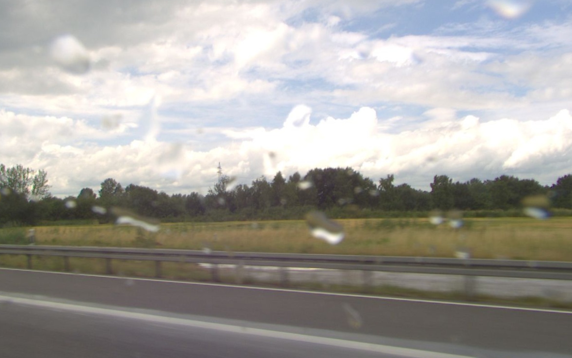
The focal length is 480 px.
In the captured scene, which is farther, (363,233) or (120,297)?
(363,233)

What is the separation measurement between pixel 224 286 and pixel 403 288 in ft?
13.1

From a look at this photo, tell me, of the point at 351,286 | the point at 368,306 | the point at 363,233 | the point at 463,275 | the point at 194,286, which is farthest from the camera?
the point at 363,233

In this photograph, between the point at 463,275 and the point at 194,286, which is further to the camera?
the point at 194,286

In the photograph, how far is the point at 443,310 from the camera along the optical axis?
800 centimetres

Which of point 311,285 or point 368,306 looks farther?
point 311,285

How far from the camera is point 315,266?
10.9 metres

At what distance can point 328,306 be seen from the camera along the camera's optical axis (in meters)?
8.16

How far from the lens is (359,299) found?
9142 millimetres

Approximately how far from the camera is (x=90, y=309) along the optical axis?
748 cm

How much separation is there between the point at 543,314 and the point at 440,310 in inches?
60.2

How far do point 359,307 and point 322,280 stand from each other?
3998 mm

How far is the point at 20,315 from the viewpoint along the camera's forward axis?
6.98 metres

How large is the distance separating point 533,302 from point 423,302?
2437mm

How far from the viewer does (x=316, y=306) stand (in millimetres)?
8219

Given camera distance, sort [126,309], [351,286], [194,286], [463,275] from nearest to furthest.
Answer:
[126,309] < [463,275] < [194,286] < [351,286]

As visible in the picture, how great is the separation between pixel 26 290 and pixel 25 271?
4.23 metres

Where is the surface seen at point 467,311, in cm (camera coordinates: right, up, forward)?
(293, -208, 805)

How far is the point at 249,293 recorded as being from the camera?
9646 mm

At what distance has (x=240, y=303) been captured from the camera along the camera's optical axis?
849cm

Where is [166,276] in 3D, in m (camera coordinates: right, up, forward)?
(-3.35, -2.61, 12.90)

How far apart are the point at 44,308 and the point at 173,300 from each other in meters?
2.27

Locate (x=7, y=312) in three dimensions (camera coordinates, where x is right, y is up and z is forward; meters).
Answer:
(-4.55, -2.09, 7.18)
